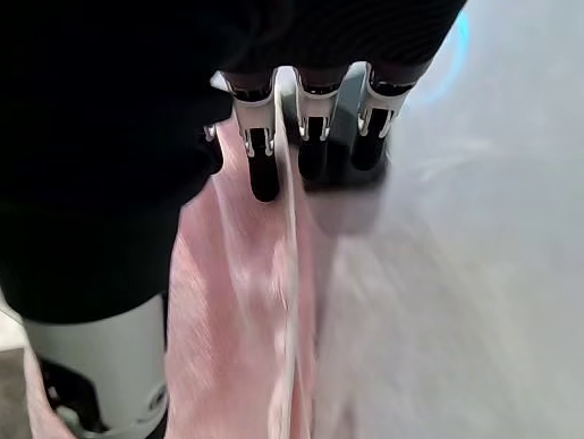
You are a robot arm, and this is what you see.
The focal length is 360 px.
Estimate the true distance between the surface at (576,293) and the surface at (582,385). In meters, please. 0.044 m
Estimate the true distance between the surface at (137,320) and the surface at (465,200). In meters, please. 0.196 m
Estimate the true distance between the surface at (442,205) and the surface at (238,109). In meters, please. 0.138 m
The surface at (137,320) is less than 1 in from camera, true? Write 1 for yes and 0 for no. 0
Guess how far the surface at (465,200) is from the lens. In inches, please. 8.3 in
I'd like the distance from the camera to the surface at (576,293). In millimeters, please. 174 mm
